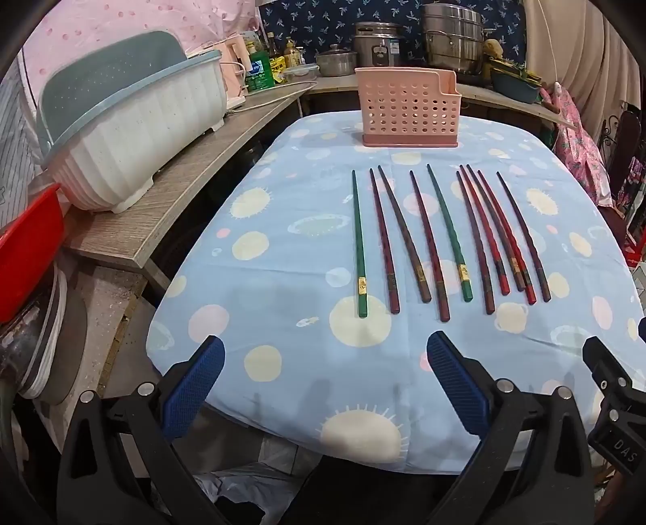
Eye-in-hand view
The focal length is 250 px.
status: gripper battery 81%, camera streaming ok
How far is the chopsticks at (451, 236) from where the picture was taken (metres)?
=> 0.249 meters
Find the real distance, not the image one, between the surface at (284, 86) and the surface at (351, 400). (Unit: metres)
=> 0.911 meters
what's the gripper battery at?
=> 81%
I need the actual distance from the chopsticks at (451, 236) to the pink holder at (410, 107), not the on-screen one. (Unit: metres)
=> 0.251 meters
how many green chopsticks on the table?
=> There are two green chopsticks.
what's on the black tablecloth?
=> tablecloth is light blue, chopsticks and a basket on it
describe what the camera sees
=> Red and green chopsticks are laid out on a spotted cloth in front of a pink basket, with kitchenware on counters around it and gripper jaws at the bottom.
